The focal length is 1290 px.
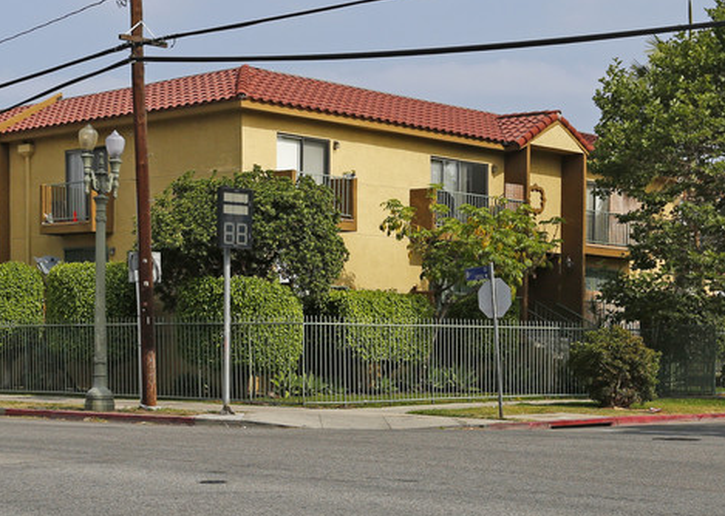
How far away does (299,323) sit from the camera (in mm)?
26566

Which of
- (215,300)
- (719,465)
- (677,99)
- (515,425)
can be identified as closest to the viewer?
(719,465)

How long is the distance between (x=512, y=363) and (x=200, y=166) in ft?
30.3

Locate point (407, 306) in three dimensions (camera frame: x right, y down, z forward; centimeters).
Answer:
(108, 120, 3186)

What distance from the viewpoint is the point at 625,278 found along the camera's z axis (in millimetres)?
34670

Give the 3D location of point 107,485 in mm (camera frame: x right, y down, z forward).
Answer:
(-2352, 2106, 11695)

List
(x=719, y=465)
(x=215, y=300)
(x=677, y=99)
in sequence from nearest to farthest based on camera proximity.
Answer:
1. (x=719, y=465)
2. (x=215, y=300)
3. (x=677, y=99)

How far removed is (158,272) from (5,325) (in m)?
5.87

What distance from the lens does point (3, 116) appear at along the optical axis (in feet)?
127

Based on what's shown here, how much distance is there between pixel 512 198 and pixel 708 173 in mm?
6930

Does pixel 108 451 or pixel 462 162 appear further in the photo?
pixel 462 162

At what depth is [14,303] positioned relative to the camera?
3158cm

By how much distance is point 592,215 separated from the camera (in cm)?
3939

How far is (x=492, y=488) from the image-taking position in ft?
39.4

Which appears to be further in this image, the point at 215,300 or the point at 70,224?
the point at 70,224

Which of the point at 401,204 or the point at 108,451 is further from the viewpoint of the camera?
the point at 401,204

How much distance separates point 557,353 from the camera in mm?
32127

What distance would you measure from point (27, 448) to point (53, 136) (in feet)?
71.9

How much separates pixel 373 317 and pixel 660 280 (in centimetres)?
800

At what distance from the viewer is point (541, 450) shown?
654 inches

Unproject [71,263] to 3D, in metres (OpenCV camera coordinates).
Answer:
(-7.29, 0.13, 31.93)

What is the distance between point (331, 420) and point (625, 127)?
14.0 meters

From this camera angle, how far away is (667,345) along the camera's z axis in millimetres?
35303
